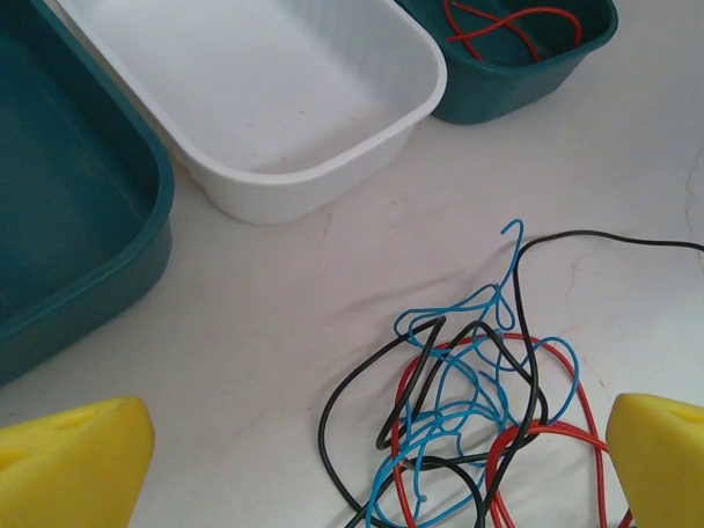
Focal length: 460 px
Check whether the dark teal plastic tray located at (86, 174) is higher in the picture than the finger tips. Yes.
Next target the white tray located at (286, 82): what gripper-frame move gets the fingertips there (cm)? 6.3 cm left / 3.9 cm up / 26.7 cm forward.
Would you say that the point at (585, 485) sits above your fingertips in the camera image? No.
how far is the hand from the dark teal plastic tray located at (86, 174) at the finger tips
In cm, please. Approx. 24.3 cm.
